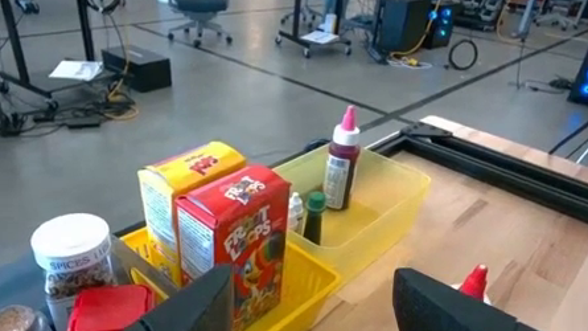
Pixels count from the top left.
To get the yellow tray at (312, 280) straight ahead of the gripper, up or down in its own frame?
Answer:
Shift down.
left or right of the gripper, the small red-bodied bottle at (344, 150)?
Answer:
Right!
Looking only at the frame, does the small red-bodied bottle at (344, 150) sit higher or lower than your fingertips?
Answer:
In the frame, the small red-bodied bottle at (344, 150) appears higher than the fingertips.
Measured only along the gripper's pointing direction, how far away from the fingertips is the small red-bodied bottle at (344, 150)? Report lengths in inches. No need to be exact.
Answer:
About 14in.
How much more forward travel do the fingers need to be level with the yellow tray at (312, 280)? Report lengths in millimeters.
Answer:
That'd be 205mm.
